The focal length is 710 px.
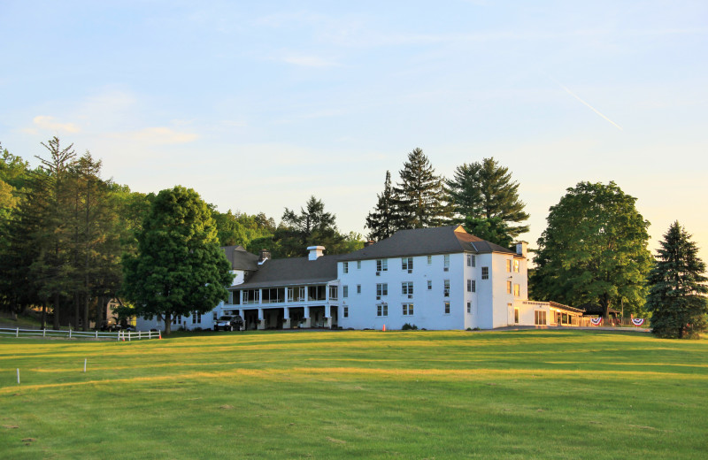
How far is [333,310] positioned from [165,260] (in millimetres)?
18257

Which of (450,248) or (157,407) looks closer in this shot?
(157,407)

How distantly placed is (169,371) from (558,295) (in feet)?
187

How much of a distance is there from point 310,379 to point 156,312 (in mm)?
39760

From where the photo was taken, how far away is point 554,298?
79.0 meters

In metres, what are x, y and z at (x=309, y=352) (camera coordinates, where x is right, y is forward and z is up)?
(-2.28, 36.25, -6.24)

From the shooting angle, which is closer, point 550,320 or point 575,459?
point 575,459

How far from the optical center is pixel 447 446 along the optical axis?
13773 millimetres

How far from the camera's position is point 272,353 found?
3544 cm

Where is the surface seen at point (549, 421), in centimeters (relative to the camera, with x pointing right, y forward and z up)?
(443, 1617, -435)

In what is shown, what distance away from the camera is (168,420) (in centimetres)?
1695

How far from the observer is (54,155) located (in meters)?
74.4

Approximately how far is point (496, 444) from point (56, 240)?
209 feet

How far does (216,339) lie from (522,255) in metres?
32.0

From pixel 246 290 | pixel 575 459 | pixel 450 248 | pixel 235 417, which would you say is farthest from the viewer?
pixel 246 290

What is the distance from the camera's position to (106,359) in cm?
3381

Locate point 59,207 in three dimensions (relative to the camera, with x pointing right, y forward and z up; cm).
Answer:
(-2866, 6931, 220)

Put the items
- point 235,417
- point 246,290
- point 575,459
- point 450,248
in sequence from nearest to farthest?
point 575,459, point 235,417, point 450,248, point 246,290

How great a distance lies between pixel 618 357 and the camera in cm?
3478

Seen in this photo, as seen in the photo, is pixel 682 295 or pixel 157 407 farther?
pixel 682 295

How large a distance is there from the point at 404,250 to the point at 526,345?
25.3 meters

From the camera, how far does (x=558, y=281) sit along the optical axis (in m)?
74.3

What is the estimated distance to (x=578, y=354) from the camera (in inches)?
1444
